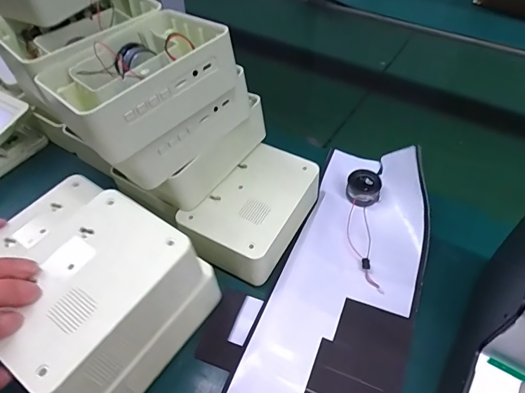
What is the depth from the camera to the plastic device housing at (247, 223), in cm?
42.9
